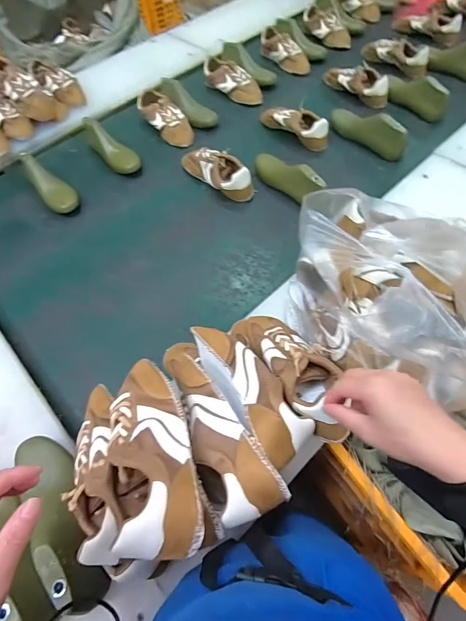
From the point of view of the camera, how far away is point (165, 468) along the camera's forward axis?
34.0cm

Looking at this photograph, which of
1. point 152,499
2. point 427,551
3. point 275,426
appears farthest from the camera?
point 427,551

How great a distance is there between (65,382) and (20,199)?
575 mm

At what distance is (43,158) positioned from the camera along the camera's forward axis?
96.1 cm

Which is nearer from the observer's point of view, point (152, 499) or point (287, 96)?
point (152, 499)

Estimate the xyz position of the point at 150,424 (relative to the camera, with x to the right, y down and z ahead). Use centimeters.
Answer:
(-9.5, 13.2, 39.2)

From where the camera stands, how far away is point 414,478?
295 mm

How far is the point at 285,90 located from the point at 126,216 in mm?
693

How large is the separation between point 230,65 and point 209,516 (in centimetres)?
123.8

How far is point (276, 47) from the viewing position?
1176mm

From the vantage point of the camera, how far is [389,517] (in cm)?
55.5

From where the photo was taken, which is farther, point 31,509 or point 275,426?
point 275,426

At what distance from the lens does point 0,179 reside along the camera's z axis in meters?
0.973

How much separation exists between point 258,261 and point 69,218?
50.6 centimetres

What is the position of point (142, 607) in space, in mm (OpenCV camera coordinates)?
(-116, 381, 433)

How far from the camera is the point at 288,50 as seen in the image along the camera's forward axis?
3.791 ft

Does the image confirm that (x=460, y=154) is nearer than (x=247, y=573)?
No

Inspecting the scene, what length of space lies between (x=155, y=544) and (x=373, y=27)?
1.747 m

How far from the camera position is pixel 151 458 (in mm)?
351

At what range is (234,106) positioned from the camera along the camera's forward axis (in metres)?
1.094

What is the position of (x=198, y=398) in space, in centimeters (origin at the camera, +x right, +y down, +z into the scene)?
(-4.4, 11.2, 42.9)

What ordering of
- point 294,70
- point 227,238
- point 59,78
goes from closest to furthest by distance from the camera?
point 227,238
point 59,78
point 294,70

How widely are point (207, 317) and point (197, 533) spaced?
422 millimetres
